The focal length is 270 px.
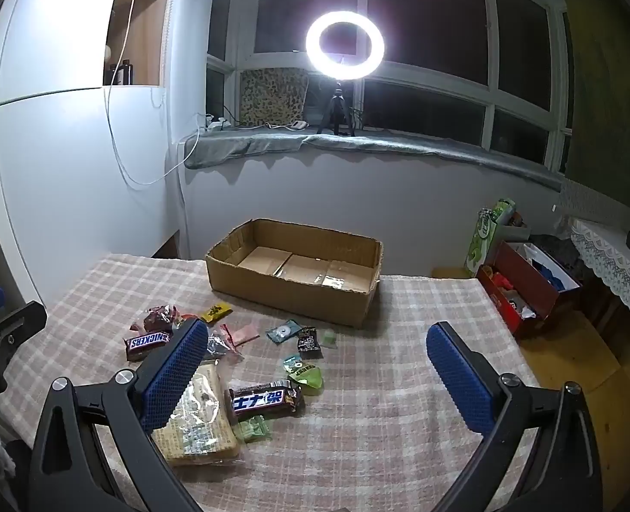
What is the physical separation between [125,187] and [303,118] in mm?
1003

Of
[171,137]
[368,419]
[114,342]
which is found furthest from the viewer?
[171,137]

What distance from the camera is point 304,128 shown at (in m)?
1.07

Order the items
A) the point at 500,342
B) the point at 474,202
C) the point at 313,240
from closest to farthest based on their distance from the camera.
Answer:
the point at 500,342 < the point at 313,240 < the point at 474,202

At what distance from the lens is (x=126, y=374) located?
6.3 cm

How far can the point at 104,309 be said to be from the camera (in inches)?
13.25

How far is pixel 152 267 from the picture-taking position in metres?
0.45

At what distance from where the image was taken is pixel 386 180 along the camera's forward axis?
797mm

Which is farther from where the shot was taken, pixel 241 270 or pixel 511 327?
pixel 511 327

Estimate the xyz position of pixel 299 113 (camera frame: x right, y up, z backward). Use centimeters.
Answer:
(-8.2, 76.0, -127.2)

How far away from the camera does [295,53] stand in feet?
3.78

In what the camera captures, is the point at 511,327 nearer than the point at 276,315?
No

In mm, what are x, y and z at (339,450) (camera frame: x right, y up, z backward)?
(24, -188, -206)

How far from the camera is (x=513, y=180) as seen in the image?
0.76 meters

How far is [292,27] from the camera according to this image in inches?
43.01

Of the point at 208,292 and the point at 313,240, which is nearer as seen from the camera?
the point at 208,292

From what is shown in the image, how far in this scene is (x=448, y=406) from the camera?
0.24m

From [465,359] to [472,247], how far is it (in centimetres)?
98.2

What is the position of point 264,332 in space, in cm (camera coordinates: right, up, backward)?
(-6.9, -10.4, -34.7)

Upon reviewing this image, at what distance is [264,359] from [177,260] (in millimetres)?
290

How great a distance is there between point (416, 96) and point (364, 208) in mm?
998

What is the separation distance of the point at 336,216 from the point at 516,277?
0.65 meters

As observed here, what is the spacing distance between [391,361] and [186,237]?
0.86 m
